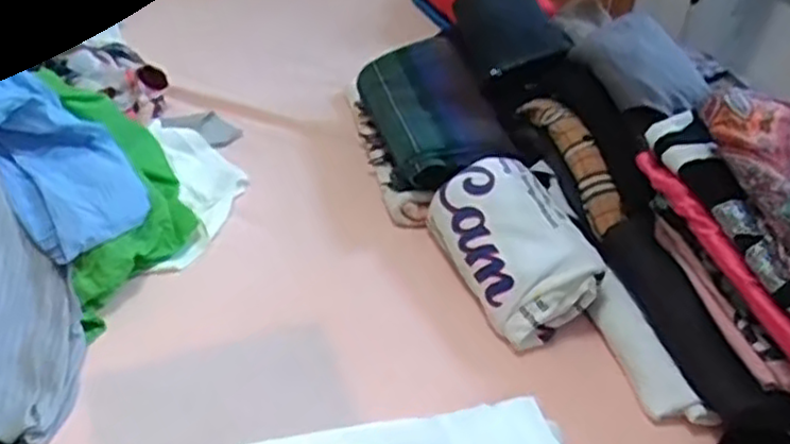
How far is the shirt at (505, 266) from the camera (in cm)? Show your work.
Endpoints: (452, 177), (570, 321)
Actual size ≈ 23.5 cm
Apparent size = √((570 - 452)² + (321 - 177)²) = 186 px
Focal length ≈ 760 px
Depth = focal length × actual size / apparent size = 760 × 23.5 / 186 = 96.0 cm
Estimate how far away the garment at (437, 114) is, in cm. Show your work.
Endpoints: (387, 52), (441, 185)
Actual size ≈ 21.6 cm
Apparent size = √((441 - 387)² + (185 - 52)²) = 144 px
Depth = focal length × actual size / apparent size = 760 × 21.6 / 144 = 114.0 cm
